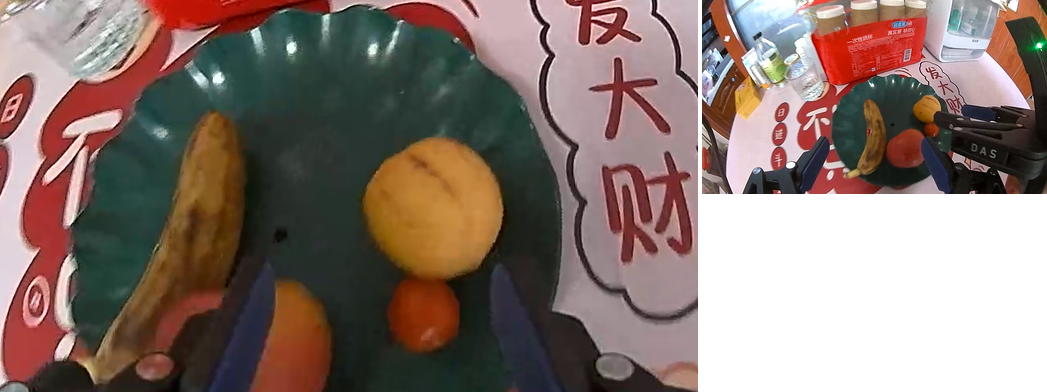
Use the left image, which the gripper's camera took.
The real width of the small tomato at (x=424, y=314) is roughly 2.7 centimetres.
The small tomato at (x=424, y=314) lies at a distance from the yellow fruit at (x=435, y=210) of about 4.2 centimetres.
